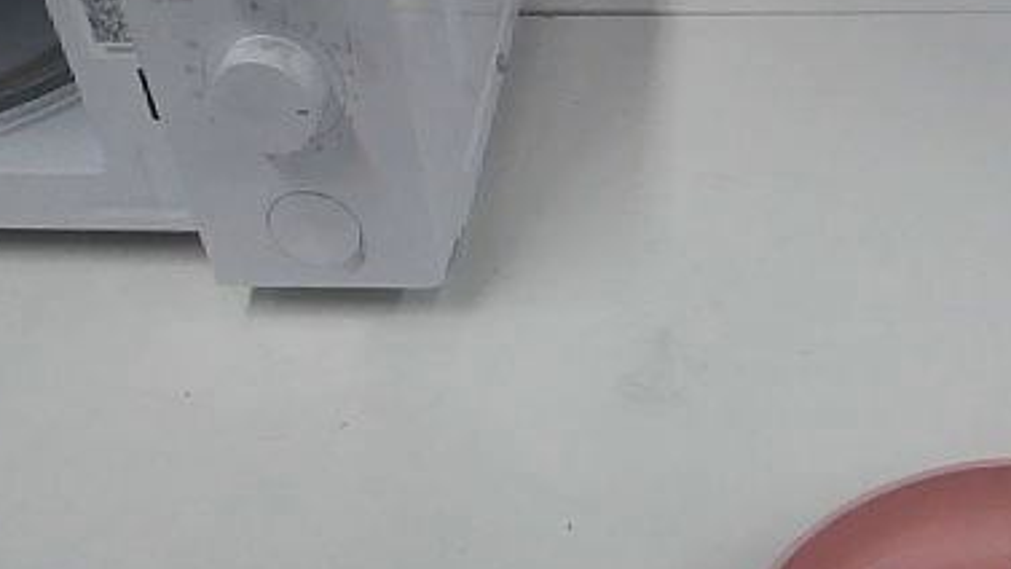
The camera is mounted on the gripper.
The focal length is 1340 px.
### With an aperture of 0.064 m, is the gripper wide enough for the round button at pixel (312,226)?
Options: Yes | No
Yes

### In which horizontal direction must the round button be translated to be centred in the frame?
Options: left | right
right

